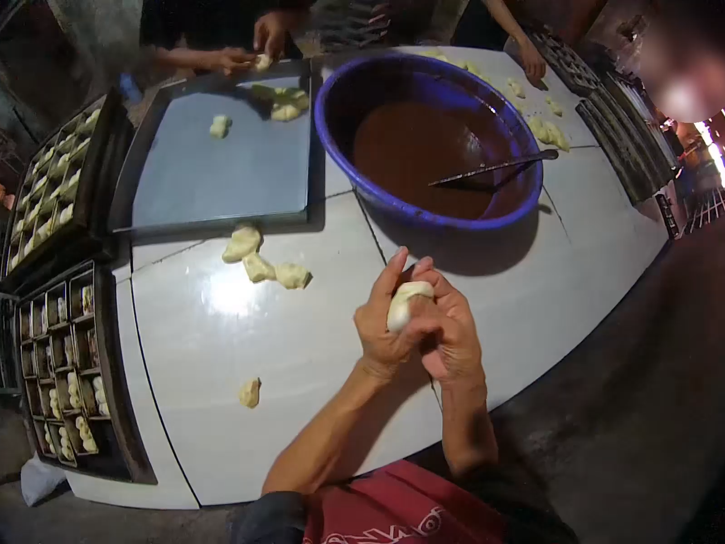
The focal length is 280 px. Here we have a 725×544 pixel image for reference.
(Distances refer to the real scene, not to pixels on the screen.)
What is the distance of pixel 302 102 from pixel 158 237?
0.436m

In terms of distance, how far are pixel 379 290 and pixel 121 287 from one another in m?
0.539

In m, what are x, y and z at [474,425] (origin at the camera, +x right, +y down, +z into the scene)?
(0.147, 0.195, 0.298)

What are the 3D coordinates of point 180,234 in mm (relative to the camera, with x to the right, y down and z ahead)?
(-356, -76, 461)

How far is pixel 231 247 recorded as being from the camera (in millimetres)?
450

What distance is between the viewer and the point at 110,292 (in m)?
0.407

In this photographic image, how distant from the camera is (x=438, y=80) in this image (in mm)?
509

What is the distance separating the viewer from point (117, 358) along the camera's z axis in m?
0.376

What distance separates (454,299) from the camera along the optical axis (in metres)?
0.279

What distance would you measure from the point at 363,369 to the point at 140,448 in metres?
0.497

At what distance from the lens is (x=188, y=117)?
21.03 inches

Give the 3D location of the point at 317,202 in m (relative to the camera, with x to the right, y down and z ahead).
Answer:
(-0.083, -0.129, 0.501)

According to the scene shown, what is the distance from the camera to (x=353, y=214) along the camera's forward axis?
508 mm

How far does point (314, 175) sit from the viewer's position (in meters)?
0.496

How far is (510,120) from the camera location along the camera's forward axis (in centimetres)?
47.0
